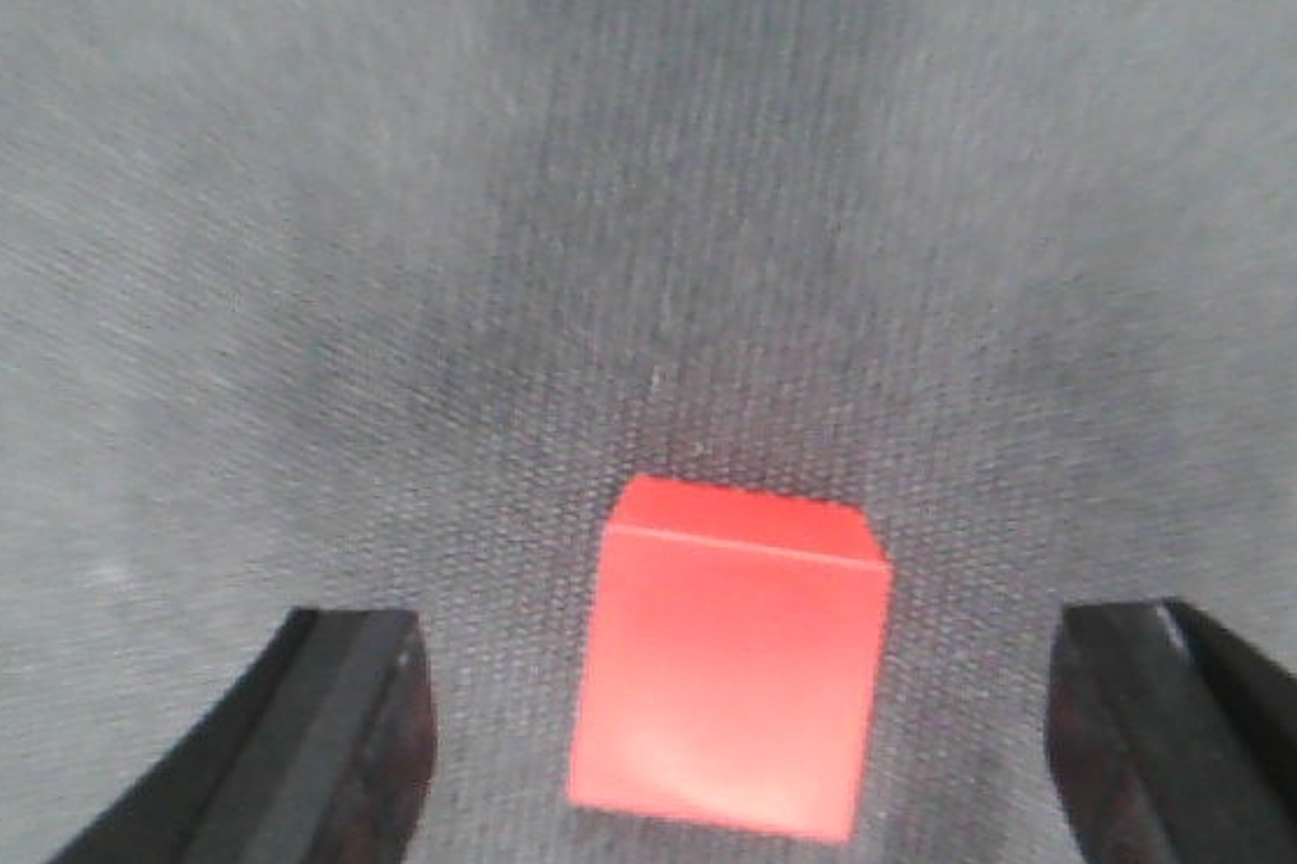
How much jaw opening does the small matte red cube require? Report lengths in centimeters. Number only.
3.3
